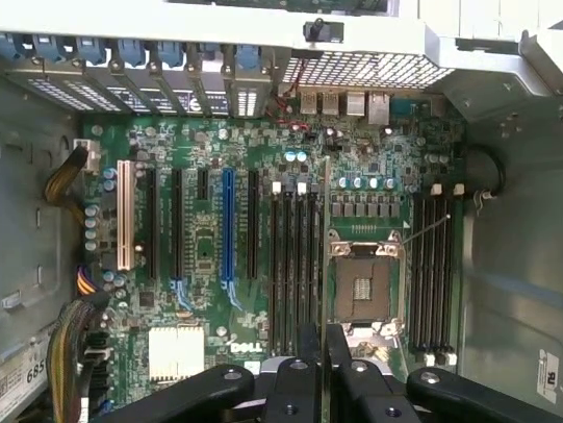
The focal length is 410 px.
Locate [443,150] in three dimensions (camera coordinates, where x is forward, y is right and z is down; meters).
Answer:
(0.368, 0.146, -0.055)

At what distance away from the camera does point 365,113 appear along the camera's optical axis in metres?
0.34

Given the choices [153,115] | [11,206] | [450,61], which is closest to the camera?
[450,61]

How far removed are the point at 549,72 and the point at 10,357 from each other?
35.2cm

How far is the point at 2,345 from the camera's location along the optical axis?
24.0 centimetres

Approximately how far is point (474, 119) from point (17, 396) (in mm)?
374

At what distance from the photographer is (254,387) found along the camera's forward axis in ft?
0.34

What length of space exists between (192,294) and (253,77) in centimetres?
19.5

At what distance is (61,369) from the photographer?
0.26 m

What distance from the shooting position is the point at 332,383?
11.4 centimetres

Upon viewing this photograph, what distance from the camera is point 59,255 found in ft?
1.03

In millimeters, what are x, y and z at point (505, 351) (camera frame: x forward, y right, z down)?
(317, 177, 111)

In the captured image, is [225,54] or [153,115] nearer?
[225,54]

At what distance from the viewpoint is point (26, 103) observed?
10.40 inches

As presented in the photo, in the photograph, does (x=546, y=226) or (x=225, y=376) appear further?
(x=546, y=226)

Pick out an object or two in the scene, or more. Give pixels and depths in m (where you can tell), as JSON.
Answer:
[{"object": "ram", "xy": [326, 238]}, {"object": "CPU socket", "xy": [367, 284], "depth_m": 0.366}]

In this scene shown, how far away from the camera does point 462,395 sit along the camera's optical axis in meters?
0.09

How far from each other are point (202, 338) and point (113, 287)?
0.283 ft
